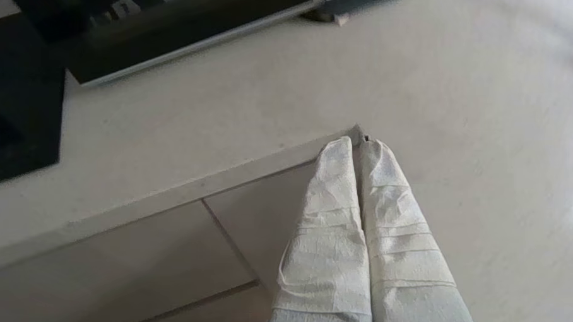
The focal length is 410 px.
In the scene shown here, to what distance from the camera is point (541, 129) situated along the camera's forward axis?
0.455m

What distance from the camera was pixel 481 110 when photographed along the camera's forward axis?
48.6 centimetres

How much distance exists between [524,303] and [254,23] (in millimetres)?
507

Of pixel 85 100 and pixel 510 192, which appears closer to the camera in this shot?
pixel 510 192

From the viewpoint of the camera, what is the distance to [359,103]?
526mm

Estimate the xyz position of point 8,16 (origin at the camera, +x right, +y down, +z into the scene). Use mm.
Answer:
(-543, -282, 832)

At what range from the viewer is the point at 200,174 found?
508 millimetres

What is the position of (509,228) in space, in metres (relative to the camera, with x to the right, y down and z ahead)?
(0.228, 0.069, 0.395)

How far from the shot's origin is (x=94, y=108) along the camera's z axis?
62.0 centimetres

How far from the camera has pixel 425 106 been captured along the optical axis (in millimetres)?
505

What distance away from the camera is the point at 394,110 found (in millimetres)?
509

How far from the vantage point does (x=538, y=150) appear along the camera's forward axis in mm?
440

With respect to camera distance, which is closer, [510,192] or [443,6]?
[510,192]

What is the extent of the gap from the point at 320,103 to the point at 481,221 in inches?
9.75

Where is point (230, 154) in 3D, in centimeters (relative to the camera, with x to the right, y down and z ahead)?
(-7.1, -0.8, 51.7)

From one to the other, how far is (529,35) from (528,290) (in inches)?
14.23

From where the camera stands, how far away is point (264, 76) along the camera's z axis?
0.591 meters

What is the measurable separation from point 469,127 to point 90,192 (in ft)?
1.568

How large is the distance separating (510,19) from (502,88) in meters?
0.136

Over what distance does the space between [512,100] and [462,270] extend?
9.34 inches

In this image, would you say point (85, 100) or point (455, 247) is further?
point (85, 100)
